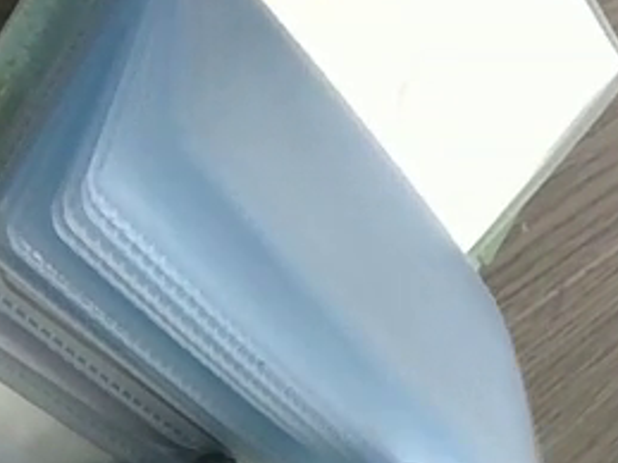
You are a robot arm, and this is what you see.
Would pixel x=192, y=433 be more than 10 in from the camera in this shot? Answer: no
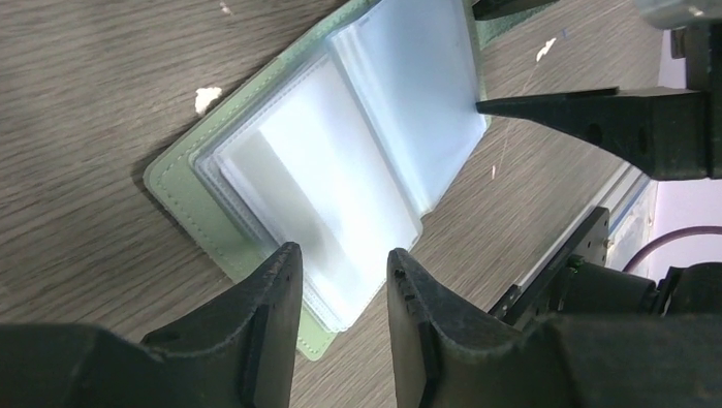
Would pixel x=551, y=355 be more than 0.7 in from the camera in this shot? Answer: yes
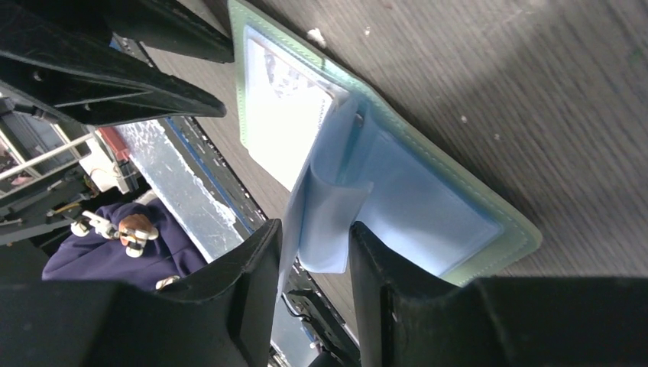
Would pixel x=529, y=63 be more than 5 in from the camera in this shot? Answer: no
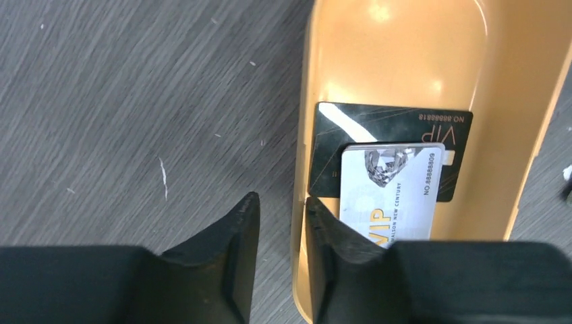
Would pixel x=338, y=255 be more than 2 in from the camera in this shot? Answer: yes
